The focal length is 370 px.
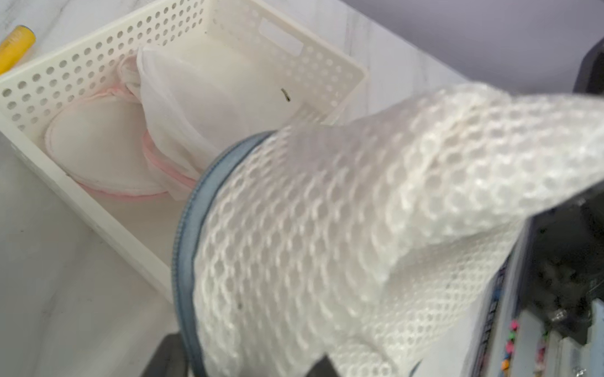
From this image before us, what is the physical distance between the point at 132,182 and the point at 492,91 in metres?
0.318

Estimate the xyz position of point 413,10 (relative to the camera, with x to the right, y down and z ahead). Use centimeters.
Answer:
(20.6, -32.1, 71.8)

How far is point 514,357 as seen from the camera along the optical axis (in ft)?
1.413

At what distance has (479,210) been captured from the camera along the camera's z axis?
7.4 centimetres

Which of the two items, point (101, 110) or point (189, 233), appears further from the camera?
point (101, 110)

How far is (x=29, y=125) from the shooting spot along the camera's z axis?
339 mm

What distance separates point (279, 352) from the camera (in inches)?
3.11

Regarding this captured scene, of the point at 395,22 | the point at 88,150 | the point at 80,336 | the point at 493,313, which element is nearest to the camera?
the point at 80,336

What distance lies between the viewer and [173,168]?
1.116ft

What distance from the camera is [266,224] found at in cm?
8.2

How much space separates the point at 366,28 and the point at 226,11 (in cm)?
28.7

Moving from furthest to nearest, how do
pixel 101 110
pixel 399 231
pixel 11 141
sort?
pixel 101 110, pixel 11 141, pixel 399 231

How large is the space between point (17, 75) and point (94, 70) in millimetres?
89

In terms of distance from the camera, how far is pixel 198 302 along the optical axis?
84 mm

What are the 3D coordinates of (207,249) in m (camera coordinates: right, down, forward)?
(-0.022, 0.013, 0.084)

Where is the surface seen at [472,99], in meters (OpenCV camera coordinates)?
(0.033, -0.017, 0.080)

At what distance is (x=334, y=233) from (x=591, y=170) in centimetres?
5.3

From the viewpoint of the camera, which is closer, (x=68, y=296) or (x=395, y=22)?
(x=68, y=296)

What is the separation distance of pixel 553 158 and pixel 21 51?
51.1 centimetres

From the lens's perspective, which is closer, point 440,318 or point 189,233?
point 189,233

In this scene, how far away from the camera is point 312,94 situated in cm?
51.2

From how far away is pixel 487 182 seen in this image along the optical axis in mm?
73

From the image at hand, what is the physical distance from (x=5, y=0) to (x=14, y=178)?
282mm
